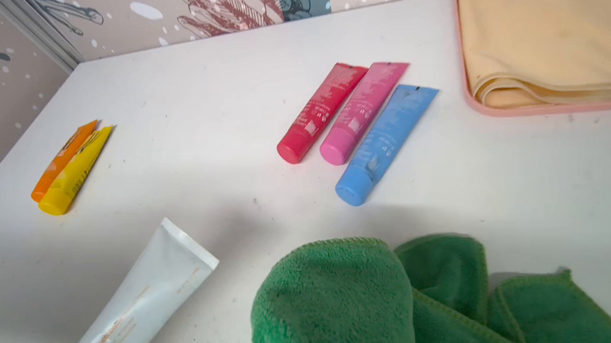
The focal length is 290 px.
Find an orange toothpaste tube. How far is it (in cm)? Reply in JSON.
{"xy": [73, 145], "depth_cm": 44.1}
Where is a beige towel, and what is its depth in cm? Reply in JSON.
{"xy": [581, 6], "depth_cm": 29.6}
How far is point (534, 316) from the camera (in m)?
0.184
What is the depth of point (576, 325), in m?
0.174
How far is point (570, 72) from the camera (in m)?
0.262
